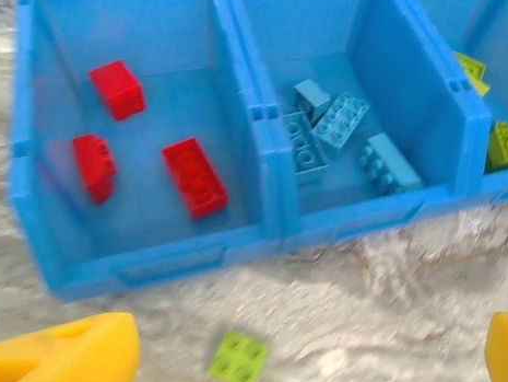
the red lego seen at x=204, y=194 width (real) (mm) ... 31
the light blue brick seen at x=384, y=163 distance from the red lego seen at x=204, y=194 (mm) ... 155
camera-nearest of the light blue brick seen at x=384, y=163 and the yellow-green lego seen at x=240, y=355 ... yellow-green lego
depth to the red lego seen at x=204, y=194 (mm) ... 341
